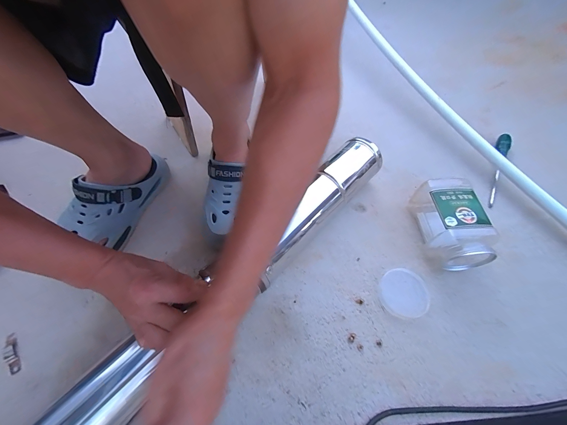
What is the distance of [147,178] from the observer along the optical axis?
1.618 ft

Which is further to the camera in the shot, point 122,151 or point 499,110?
point 499,110

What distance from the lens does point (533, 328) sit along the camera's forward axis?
16.29 inches

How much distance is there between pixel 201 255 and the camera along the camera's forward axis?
45.7 centimetres

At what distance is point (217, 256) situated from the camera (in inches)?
17.82

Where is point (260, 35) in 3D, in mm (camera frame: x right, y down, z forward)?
(-17, -131, 186)

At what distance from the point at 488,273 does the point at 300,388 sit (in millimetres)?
388

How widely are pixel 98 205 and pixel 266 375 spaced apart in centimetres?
37.9

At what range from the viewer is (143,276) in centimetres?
28.6

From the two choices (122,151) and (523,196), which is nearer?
(122,151)

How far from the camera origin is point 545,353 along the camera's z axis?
15.65 inches

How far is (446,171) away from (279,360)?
59.1 centimetres

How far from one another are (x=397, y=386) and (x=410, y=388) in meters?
0.019

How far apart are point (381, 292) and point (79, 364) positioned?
1.563ft

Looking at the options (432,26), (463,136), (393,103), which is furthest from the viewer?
(432,26)

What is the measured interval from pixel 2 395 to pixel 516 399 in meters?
0.721

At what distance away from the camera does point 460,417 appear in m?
0.348

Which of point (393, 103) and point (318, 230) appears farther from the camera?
point (393, 103)

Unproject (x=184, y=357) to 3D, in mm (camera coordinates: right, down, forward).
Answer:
(-82, 121, 210)

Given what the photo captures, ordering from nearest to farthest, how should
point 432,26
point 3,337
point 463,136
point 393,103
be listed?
point 3,337
point 463,136
point 393,103
point 432,26

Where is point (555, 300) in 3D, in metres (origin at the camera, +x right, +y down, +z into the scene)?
(0.477, 0.154, 0.442)

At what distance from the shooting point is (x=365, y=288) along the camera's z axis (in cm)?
44.0

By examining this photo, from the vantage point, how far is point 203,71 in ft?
0.701
